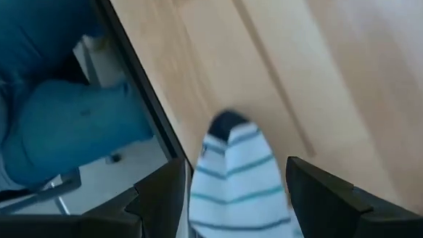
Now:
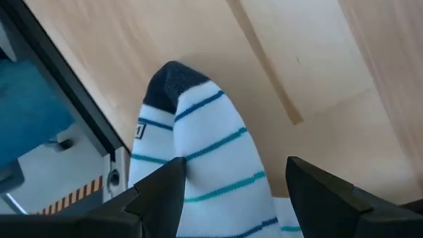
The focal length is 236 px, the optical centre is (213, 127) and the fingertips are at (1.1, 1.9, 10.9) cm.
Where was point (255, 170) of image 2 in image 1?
[275, 184]
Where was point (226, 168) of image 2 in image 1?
[258, 180]
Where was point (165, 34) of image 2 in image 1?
[224, 88]
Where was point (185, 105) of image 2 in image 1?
[234, 137]
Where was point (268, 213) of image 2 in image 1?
[283, 214]
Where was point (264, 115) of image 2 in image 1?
[288, 148]
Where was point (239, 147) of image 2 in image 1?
[268, 167]
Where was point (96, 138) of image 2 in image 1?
[168, 149]
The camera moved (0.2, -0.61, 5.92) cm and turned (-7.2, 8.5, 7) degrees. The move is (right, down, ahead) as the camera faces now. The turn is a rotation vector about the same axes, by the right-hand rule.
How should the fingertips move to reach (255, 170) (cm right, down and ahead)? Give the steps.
Match in image 1: (275, 184)
Lens distortion: small
With the camera's turn undone = (275, 184) rotated by (7.2, -8.5, -7) degrees = (242, 147)
Parallax in y = 147 − 170 = -23 px
Pixels from centre = 147 − 127 = 20 px
Depth = (focal length × move down − pixels from centre × move ahead) ÷ parallax = (236 × (-0.61) − 20 × 5.92) ÷ (-23) = (-143.96 − 118.4) ÷ (-23) = -262.36 ÷ (-23) = 11.4 cm
Right of the camera = (x − centre x) × depth ÷ focal length = (255 − 213) × 11.4 ÷ 236 = 2.0 cm
Down from the camera = (y − centre y) × depth ÷ focal length = (170 − 127) × 11.4 ÷ 236 = 2.1 cm
Offset = (right, down, depth) − fingertips = (2.0, 2.1, 11.4) − (1.1, 1.9, 10.9) = (0.9, 0.2, 0.5) cm
Between the fingers? yes
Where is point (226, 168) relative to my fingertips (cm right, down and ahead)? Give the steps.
Match in image 1: (258, 180)
Lens distortion: small
With the camera's turn undone = (258, 180) rotated by (7.2, -8.5, -7) degrees = (226, 145)
Parallax in y = 145 − 168 = -23 px
Pixels from centre = 145 − 127 = 18 px
Depth = (focal length × move down − pixels from centre × move ahead) ÷ parallax = (236 × (-0.61) − 18 × 5.92) ÷ (-23) = (-143.96 − 106.56) ÷ (-23) = -250.52 ÷ (-23) = 10.9 cm
Right of the camera = (x − centre x) × depth ÷ focal length = (226 − 213) × 10.9 ÷ 236 = 0.6 cm
Down from the camera = (y − centre y) × depth ÷ focal length = (168 − 127) × 10.9 ÷ 236 = 1.9 cm
Offset = (right, down, depth) − fingertips = (0.6, 1.9, 10.9) − (1.1, 1.9, 10.9) = (-0.5, 0.0, 0.0) cm
Between the fingers? yes
